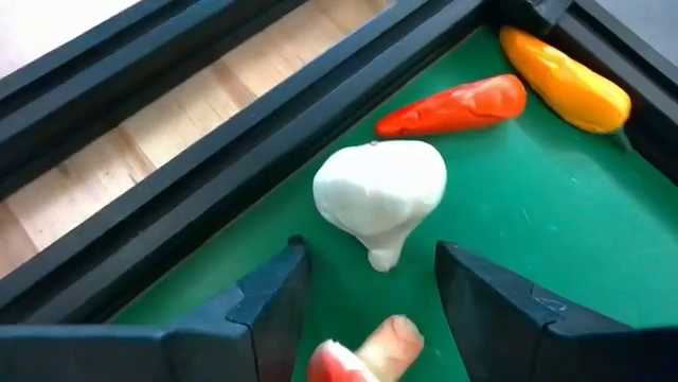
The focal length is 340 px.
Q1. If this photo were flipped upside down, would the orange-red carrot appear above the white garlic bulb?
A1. No.

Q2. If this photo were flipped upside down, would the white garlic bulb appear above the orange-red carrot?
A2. Yes.

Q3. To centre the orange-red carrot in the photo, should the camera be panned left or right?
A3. Right.

